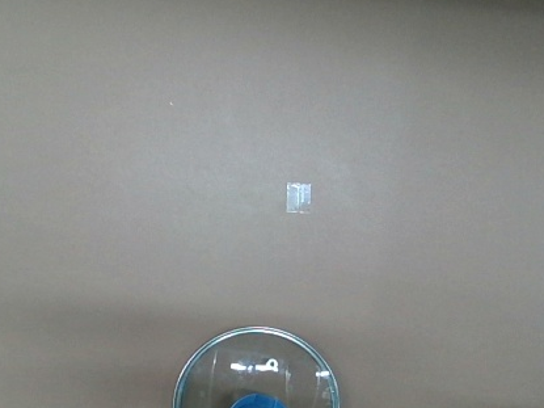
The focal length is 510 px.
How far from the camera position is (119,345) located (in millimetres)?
504

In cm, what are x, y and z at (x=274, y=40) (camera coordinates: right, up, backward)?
(0.1, 16.4, -53.0)

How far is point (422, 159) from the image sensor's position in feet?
1.77

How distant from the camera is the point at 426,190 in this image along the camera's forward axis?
1.768 ft

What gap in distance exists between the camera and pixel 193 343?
512 mm

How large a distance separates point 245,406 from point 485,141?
14.11 inches

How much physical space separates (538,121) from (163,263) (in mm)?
408

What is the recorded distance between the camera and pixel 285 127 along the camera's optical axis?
0.53m

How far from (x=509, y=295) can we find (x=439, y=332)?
8.1cm

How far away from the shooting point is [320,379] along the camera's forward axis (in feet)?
1.71

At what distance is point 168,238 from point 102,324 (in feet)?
0.37

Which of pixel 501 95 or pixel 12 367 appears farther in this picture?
pixel 501 95

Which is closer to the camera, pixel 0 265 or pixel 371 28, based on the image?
pixel 0 265

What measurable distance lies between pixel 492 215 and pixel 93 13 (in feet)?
1.49

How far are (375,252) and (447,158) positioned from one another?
12.0 cm

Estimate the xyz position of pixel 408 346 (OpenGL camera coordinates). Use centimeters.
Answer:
(14.1, -14.9, -53.2)

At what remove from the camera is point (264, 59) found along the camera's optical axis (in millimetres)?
528

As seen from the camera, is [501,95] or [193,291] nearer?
[193,291]

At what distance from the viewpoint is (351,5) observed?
53.8cm

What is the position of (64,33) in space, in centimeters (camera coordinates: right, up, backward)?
(-21.0, 17.3, -51.1)

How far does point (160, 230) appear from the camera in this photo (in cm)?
51.3
